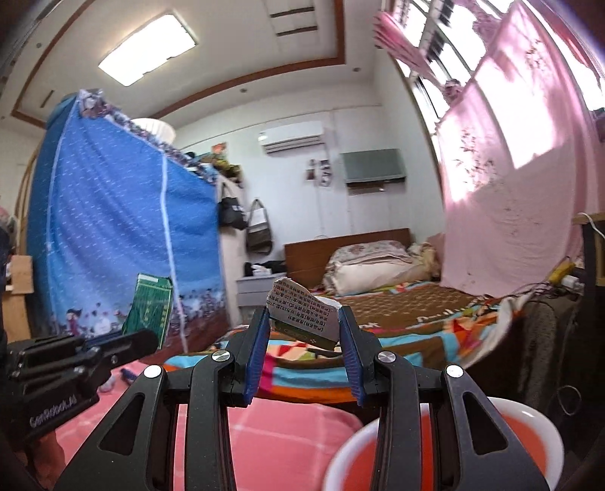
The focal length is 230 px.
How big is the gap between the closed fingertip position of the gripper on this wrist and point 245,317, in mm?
2219

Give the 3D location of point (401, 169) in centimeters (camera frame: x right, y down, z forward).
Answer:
(116.3, -96.5, 238.9)

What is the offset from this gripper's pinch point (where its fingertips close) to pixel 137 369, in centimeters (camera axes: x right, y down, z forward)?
(-34.5, 21.1, 22.7)

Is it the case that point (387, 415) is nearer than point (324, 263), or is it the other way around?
point (387, 415)

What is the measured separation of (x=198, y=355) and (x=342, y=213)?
2.259m

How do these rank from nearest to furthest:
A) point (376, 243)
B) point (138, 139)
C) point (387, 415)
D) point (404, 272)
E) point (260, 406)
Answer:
1. point (387, 415)
2. point (260, 406)
3. point (138, 139)
4. point (404, 272)
5. point (376, 243)

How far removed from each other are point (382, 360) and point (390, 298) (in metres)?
1.504

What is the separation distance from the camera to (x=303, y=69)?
7.757ft

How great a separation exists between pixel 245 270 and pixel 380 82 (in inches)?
114.27

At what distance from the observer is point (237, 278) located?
2.292 m

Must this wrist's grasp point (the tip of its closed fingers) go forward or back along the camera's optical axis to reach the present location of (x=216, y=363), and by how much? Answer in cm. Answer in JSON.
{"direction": "back", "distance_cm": 5.7}

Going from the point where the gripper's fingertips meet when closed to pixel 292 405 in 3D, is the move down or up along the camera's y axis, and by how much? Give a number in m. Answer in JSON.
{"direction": "down", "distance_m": 0.200}

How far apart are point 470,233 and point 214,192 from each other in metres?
2.044

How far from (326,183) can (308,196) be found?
263 mm

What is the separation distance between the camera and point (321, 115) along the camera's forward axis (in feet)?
8.779

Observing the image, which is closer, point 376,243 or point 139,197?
point 139,197

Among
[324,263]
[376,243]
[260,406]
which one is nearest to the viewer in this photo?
[260,406]

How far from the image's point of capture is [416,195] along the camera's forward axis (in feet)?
7.140

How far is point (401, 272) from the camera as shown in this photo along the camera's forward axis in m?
1.855

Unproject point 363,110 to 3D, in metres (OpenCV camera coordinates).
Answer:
(0.836, -1.886, 2.594)

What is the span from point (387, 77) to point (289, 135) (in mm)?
1423

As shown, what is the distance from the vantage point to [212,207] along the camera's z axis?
1891 millimetres

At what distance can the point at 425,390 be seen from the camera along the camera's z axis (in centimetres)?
6.0

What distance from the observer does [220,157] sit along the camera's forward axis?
9.254 feet

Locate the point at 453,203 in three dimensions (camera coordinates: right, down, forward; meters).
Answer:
(1.085, -0.346, 1.365)

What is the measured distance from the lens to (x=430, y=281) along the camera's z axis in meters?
1.811
